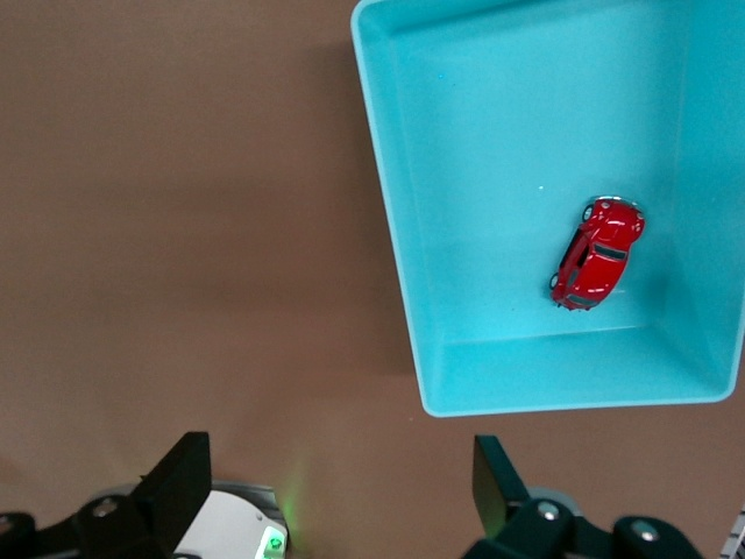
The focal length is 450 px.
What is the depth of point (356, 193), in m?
0.418
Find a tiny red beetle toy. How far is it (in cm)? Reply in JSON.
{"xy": [597, 253], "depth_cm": 37.9}
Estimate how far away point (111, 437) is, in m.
0.616
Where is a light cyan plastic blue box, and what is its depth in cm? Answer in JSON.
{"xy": [397, 211], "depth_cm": 33.6}
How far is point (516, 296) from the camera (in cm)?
44.1
